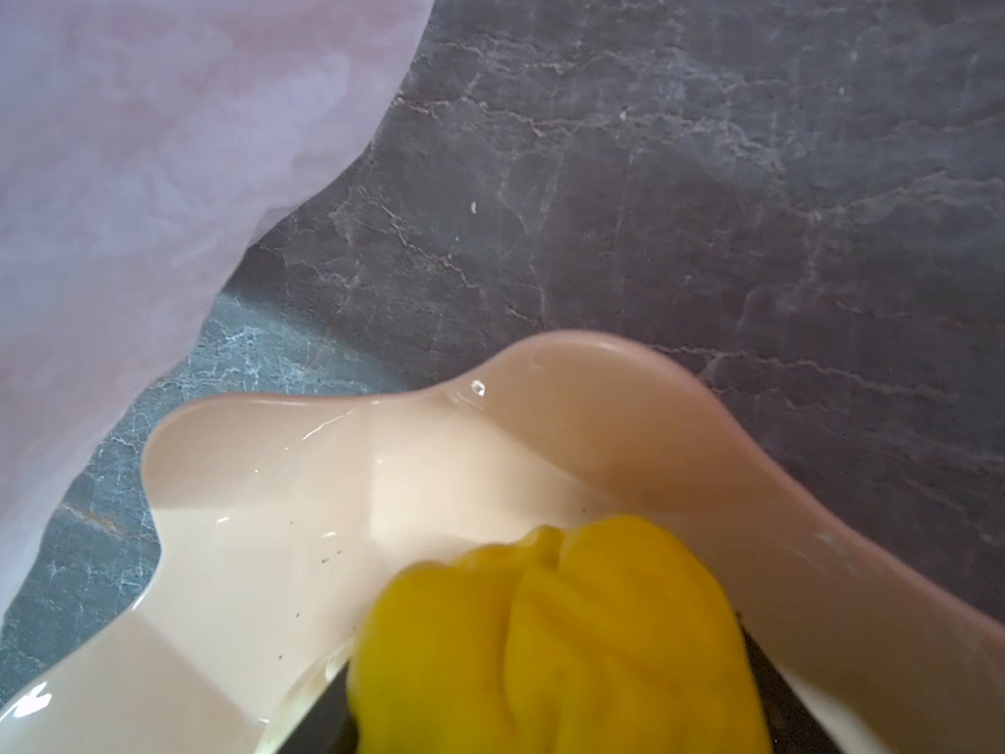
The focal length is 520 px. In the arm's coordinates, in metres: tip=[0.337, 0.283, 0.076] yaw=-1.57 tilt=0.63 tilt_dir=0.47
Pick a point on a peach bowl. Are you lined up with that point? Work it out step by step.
Peach bowl: at (266, 486)
Where the gripper would land if it went straight down: (542, 655)
Error right in the picture ≈ -0.073 m
Error up in the picture ≈ 0.025 m
Picture right, in the arm's axes = (cos(yaw), sin(yaw)) = (cos(-1.57), sin(-1.57)) = (0.001, -1.000)
Picture up, in the arm's axes = (-sin(yaw), cos(yaw)) = (1.000, 0.001)
Move = error right × picture right + error up × picture up = -0.073 × (0.001, -1.000) + 0.025 × (1.000, 0.001) = (0.025, 0.073) m
Target = tip + move = (0.337, 0.283) + (0.025, 0.073) = (0.362, 0.356) m
Length of the move = √(0.025² + 0.073²) = 0.077 m
Lined up (within 0.02 m)? 0.077 ≥ 0.02, so no
